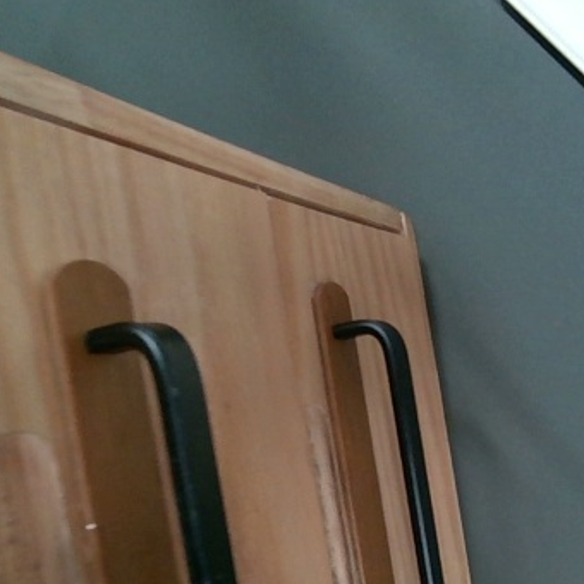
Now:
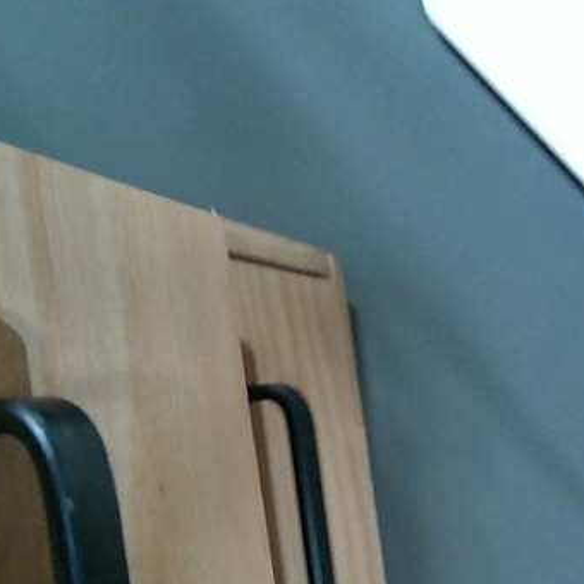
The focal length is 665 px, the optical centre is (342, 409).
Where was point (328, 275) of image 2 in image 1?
[402, 232]
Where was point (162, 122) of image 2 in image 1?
[237, 99]
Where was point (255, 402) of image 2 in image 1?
[347, 337]
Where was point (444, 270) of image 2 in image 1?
[510, 221]
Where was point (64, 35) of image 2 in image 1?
[140, 22]
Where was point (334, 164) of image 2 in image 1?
[402, 128]
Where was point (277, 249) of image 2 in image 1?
[360, 206]
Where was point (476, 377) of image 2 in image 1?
[543, 318]
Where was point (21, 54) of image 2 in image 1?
[100, 43]
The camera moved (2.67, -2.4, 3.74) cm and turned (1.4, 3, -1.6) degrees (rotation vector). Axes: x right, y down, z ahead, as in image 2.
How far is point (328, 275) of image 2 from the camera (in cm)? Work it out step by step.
Same point in image 1: (402, 232)
Lens distortion: small
Corrected for the turn = (402, 232) rotated by (-1.4, -3, 1.6) degrees = (371, 251)
Parallax in x = 371 - 328 = 43 px
Pixels from centre = 371 - 342 = 29 px
Depth = (focal length * move right - pixels from centre * move ahead) / parallax = (665 * 2.67 - 29 * 3.74) / 43 = (1775.55 - 108.46) / 43 = 1667.09 / 43 = 38.8 cm
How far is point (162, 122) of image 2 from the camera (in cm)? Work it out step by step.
Same point in image 1: (237, 99)
Lens distortion: small
Corrected for the turn = (237, 99) rotated by (-1.4, -3, 1.6) degrees = (211, 113)
Parallax in x = 211 - 162 = 49 px
Pixels from centre = 211 - 342 = -131 px
Depth = (focal length * move right - pixels from centre * move ahead) / parallax = (665 * 2.67 - (-131) * 3.74) / 49 = (1775.55 - (-489.94)) / 49 = 2265.49 / 49 = 46.2 cm
